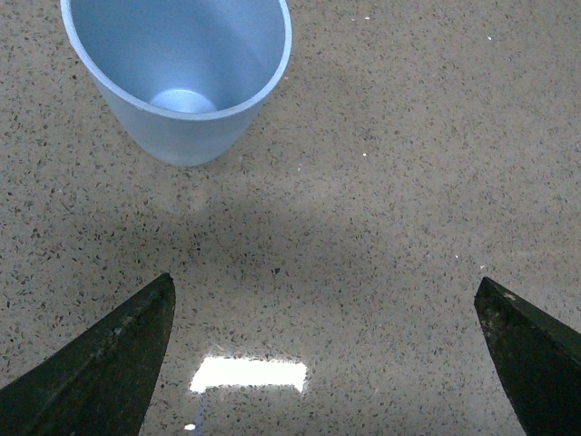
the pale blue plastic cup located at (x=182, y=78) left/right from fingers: left: 7.4 centimeters
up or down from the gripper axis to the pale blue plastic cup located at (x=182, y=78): up
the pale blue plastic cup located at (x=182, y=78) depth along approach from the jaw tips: 15.6 centimeters
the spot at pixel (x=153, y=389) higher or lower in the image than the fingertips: lower
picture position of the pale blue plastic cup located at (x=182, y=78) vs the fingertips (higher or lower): higher
